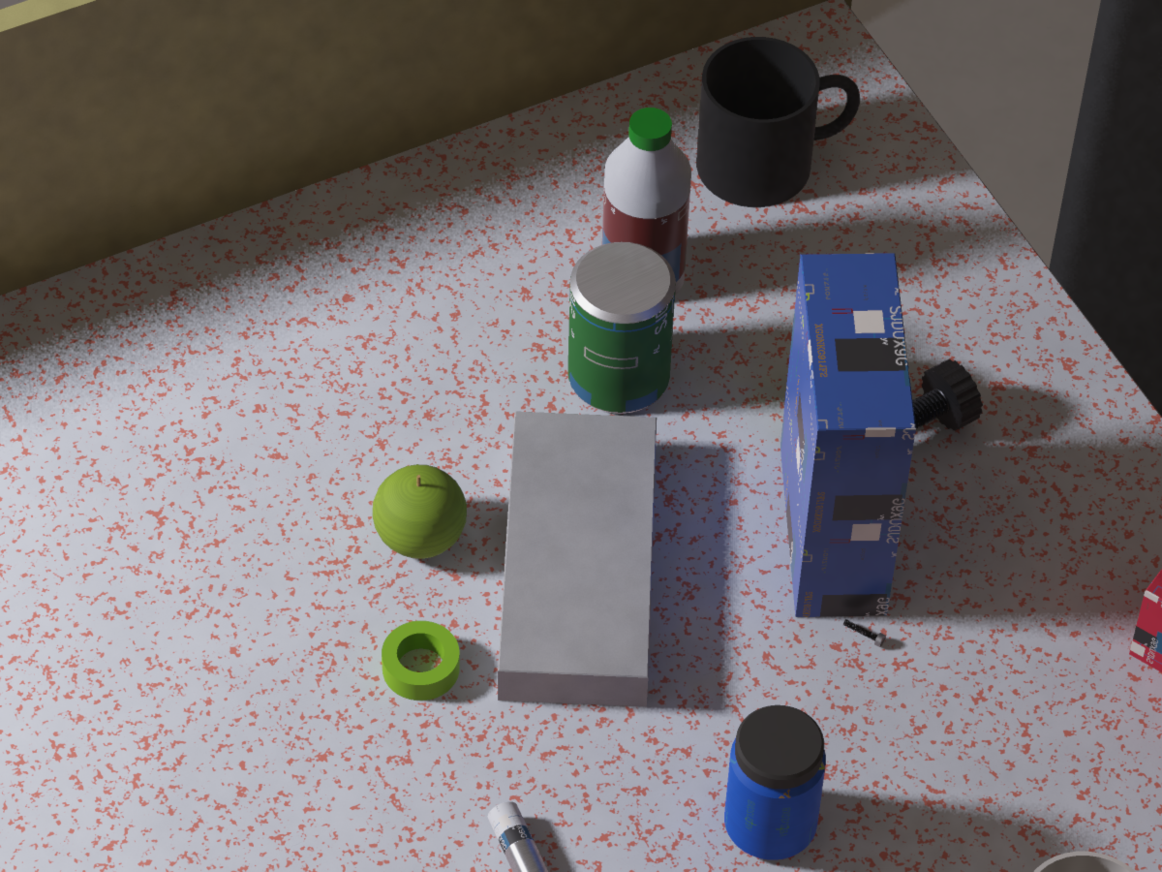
- How far is it from the mug at pixel (x=763, y=120) over to the jar at pixel (x=775, y=782)? Measure in cm. Roughly is fine.
- 57 centimeters
- Tell me how far into the scene the mug at pixel (x=763, y=120) sits, measured from the camera. Measure in cm. Roughly is fine.
- 255 centimeters
- camera-to-spot at pixel (x=906, y=75) minus camera-to-spot at pixel (x=419, y=492)? Measure in cm. Roughly is fine.
- 162 centimeters
